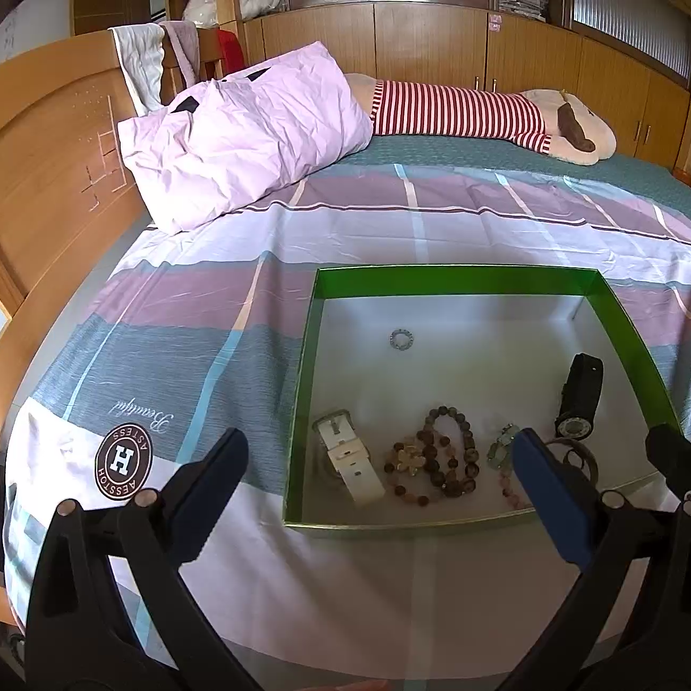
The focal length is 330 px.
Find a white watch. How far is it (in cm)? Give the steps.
Position in the image: (350, 463)
Endpoints: (332, 467), (367, 449)
Apparent size = sqrt((367 - 332)**2 + (467 - 449)**2) = 39 px
Physical size ~ 2.3 cm
Depth = focal length * physical size / apparent size = 330 * 2.3 / 39 = 19.5 cm
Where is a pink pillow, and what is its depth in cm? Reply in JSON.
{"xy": [239, 138], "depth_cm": 45.9}
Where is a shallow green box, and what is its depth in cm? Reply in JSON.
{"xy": [458, 276], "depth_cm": 27.4}
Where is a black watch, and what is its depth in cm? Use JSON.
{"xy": [580, 390], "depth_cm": 21.5}
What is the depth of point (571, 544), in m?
0.060
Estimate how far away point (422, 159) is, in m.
0.648
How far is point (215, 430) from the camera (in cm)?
24.7
